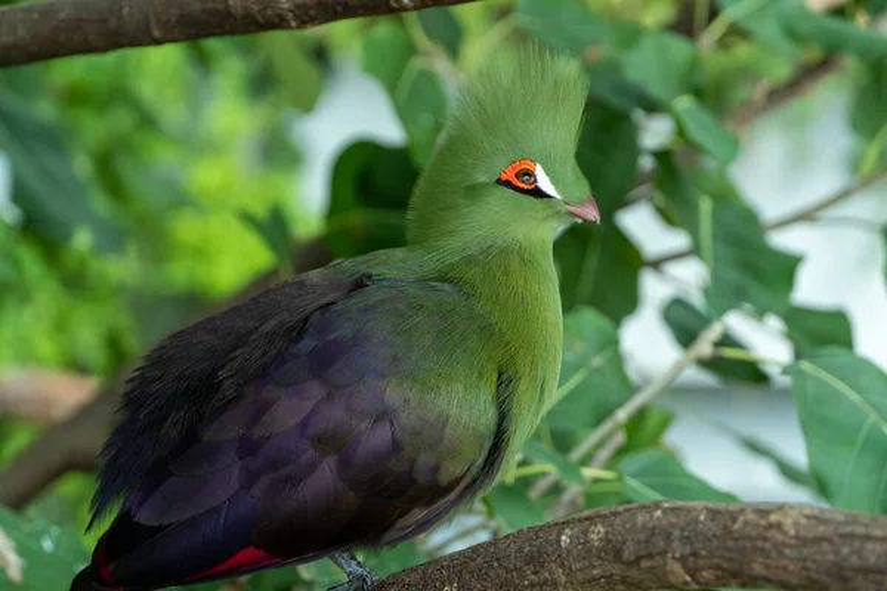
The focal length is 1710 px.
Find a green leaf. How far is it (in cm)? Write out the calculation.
Location: (728, 246)
Opposite edges: (657, 158), (782, 312)
Apparent size = sqrt((782 - 657)^2 + (312 - 158)^2) = 198 px
True size ≈ 9.2 cm
Distance from the camera = focal length * true size / apparent size = 1710 * 9.2 / 198 = 79.5 cm
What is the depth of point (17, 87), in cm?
98.4
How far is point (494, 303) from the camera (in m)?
0.67
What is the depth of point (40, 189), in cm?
92.8
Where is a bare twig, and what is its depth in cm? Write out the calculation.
Location: (639, 401)
Opposite edges: (529, 497), (723, 325)
Apparent size = sqrt((723 - 529)^2 + (497 - 325)^2) = 259 px
True size ≈ 11.8 cm
Distance from the camera = focal length * true size / apparent size = 1710 * 11.8 / 259 = 77.9 cm
